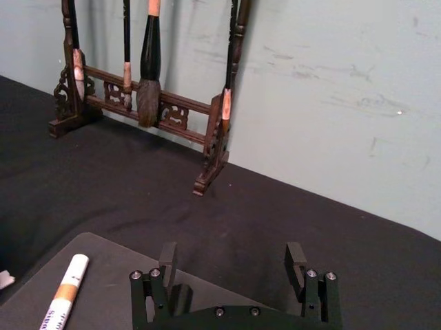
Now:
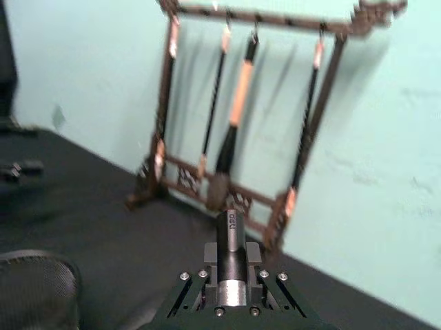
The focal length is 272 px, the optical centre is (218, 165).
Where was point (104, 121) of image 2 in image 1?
[7, 34]
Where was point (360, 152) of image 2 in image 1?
[300, 43]
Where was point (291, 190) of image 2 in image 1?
[226, 92]
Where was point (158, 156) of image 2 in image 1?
[76, 67]
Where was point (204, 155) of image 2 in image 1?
[128, 61]
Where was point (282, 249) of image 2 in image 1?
[225, 158]
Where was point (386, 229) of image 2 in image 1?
[325, 125]
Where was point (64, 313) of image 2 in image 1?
out of view
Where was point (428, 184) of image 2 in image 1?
[366, 72]
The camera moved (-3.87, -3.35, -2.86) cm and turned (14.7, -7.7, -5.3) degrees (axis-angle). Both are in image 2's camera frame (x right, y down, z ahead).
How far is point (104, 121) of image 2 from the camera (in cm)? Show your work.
Match in image 1: (7, 34)
Lens distortion: small
Corrected for the turn = (7, 34) rotated by (-14.7, 7.7, 5.3) degrees = (82, 105)
Shift in x = 82 - 104 = -22 px
Pixels from centre = 82 - 218 = -136 px
Depth = (focal length · move right - pixels from centre · move ahead) / shift = (272 · (-3.87) - (-136) · (-2.86)) / (-22) = (-1052.64 - 388.96) / (-22) = -1441.6 / (-22) = 65.5 cm
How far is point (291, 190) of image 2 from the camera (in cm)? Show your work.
Match in image 1: (226, 92)
Lens distortion: small
Corrected for the turn = (226, 92) rotated by (-14.7, 7.7, 5.3) degrees = (266, 166)
Shift in x = 266 - 291 = -25 px
Pixels from centre = 266 - 218 = 48 px
Depth = (focal length · move right - pixels from centre · move ahead) / shift = (272 · (-3.87) - 48 · (-2.86)) / (-25) = (-1052.64 - (-137.28)) / (-25) = -915.36 / (-25) = 36.6 cm
